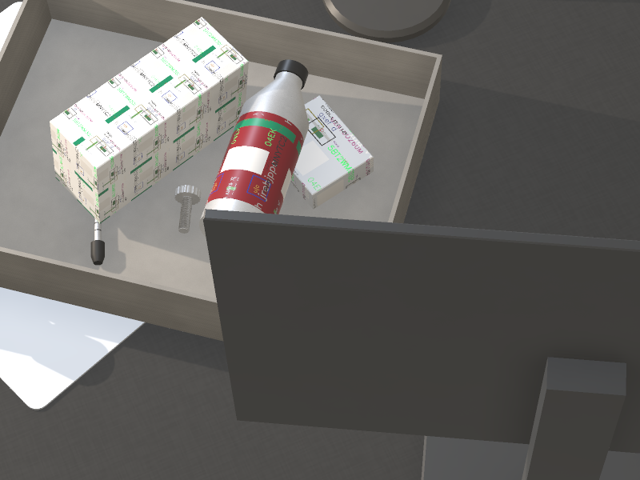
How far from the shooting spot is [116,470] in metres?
1.47

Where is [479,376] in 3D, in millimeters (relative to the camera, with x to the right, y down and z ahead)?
(116, 100, 1245)

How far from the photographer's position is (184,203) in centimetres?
157.3

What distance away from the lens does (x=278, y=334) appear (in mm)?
1216

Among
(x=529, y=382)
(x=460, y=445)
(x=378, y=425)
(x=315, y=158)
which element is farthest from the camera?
(x=315, y=158)

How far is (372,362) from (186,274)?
35.6cm

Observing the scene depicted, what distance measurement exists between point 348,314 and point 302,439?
0.33 metres

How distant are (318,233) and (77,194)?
1.749 ft

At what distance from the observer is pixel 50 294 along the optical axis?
153.8 centimetres

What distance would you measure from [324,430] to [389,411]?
0.17m

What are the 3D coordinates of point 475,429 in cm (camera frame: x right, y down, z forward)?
(12.1, 14.7, 132.9)

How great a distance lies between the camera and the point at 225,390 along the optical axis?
1.50 meters

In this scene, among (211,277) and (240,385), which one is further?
(211,277)

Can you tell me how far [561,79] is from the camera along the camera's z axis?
1655 millimetres

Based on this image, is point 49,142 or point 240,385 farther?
point 49,142

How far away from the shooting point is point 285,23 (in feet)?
5.25

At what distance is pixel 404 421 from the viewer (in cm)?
132.9
